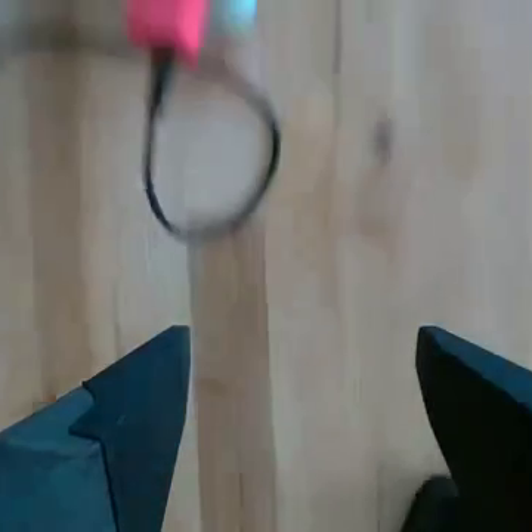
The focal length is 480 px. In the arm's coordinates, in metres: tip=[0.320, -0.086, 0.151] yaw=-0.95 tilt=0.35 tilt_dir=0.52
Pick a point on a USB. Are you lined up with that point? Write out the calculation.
USB: pixel (166, 22)
Where the gripper would land: (278, 296)
Offset right in the image ≈ -0.053 m
Offset up in the image ≈ 0.127 m
Image right, in the arm's axes = (cos(yaw), sin(yaw)) = (cos(-0.95), sin(-0.95)) = (0.582, -0.813)
Image up, in the arm's axes = (-sin(yaw), cos(yaw)) = (0.813, 0.582)
Move = offset right · image right + offset up · image up = -0.053 · (0.582, -0.813) + 0.127 · (0.813, 0.582) = (0.072, 0.117) m
Target = tip + move = (0.320, -0.086) + (0.072, 0.117) = (0.392, 0.031) m
Distance to move = √(0.072² + 0.117²) = 0.137 m
Lined up (within 0.02 m)? 0.137 ≥ 0.02, so no
